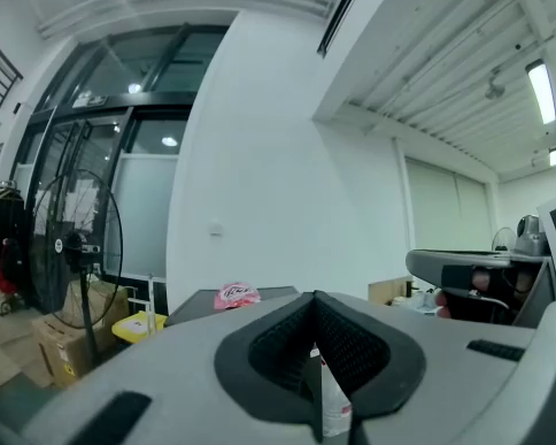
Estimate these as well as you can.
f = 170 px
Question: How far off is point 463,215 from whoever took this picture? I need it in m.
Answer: 2.133 m

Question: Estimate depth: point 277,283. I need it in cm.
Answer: 135.7 cm

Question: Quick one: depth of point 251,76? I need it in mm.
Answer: 1498 mm

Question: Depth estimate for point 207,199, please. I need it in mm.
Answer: 1340 mm

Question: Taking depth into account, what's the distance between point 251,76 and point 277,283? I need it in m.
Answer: 2.043 m

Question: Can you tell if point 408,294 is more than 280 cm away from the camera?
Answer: no

